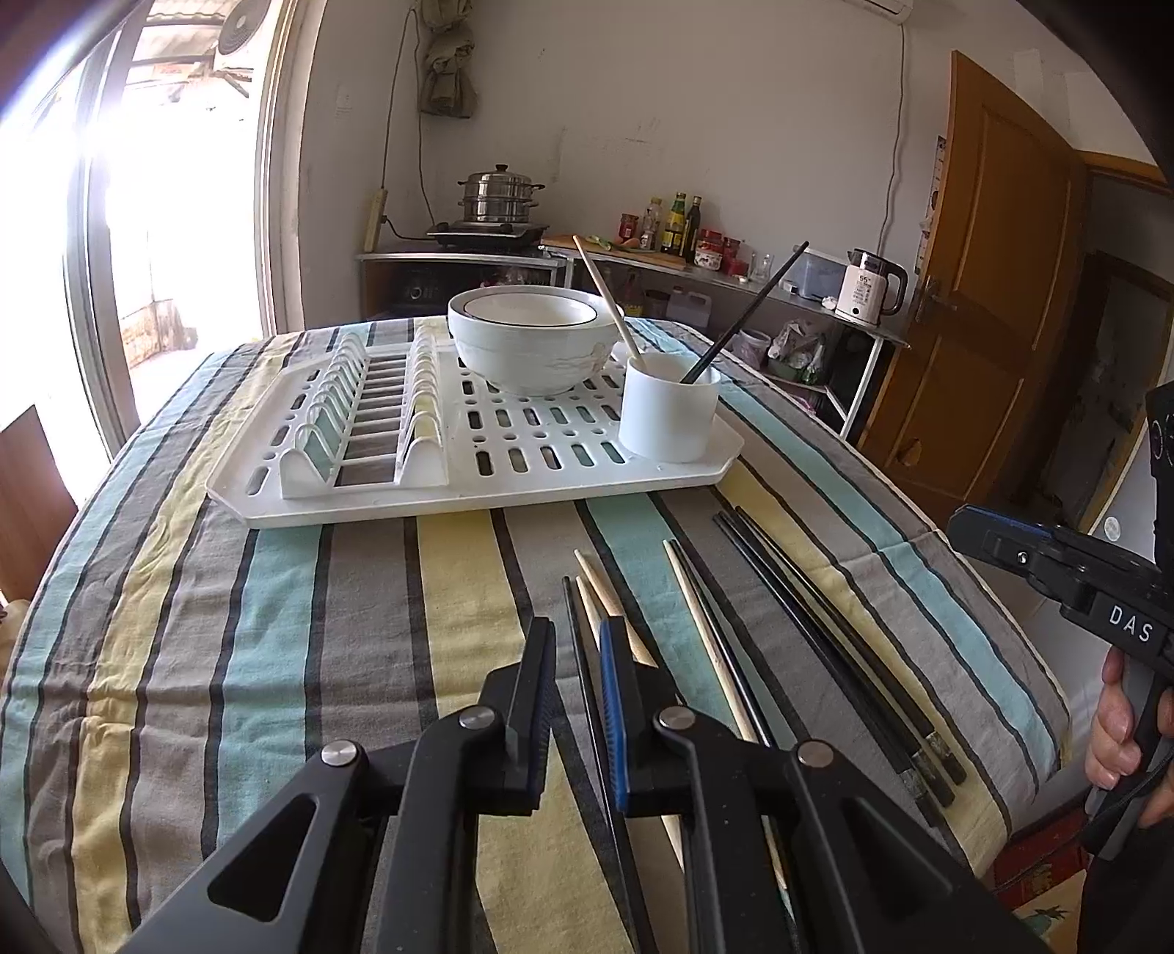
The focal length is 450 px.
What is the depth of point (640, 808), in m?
0.064
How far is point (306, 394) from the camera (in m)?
0.352
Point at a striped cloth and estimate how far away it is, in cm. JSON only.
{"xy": [356, 647], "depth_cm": 18.2}
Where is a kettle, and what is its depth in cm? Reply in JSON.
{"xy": [866, 279], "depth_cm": 102.9}
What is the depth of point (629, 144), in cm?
127.1
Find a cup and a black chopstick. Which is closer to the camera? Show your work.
Cup: pixel (666, 419), depth ≈ 29.6 cm
Black chopstick: pixel (923, 726), depth ≈ 17.1 cm
Compare the depths: 17.1 < 29.6
Answer: black chopstick
